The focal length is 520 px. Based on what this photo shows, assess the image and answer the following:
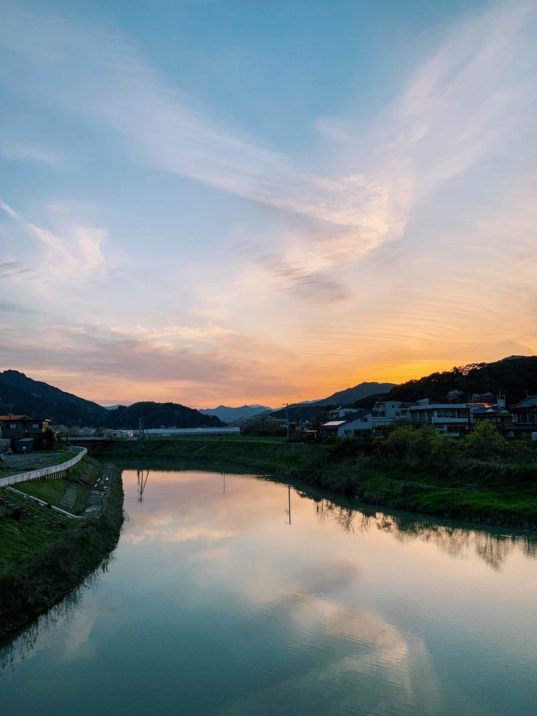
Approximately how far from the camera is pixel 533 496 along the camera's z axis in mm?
28047

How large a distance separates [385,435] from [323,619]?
3699 cm

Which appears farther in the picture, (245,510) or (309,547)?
(245,510)

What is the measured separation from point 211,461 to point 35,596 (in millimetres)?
60487

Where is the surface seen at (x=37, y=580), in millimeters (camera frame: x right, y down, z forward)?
(-6945, 6692, 15734)

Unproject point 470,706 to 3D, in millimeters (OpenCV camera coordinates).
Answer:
(4004, 6893, 10336)

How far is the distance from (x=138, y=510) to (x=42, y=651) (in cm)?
2248

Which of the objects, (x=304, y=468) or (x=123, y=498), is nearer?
(x=123, y=498)

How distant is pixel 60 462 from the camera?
137 feet

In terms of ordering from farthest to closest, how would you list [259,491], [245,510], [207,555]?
[259,491] → [245,510] → [207,555]

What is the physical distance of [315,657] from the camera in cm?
1238

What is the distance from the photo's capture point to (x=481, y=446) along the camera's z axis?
3691cm

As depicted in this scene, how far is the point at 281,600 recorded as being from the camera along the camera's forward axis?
16.5 meters

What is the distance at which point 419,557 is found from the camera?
2175 cm

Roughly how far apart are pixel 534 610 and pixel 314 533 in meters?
13.0

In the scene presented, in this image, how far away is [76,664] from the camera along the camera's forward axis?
40.3 ft

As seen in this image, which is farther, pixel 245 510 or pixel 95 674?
pixel 245 510

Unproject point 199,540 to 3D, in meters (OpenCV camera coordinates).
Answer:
(-3.45, 9.05, 25.91)

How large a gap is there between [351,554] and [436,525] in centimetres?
731

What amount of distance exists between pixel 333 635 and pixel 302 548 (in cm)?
1022

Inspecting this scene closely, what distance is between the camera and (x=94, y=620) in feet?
49.1

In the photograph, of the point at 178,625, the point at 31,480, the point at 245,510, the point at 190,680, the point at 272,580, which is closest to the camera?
the point at 190,680

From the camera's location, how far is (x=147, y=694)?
10820mm
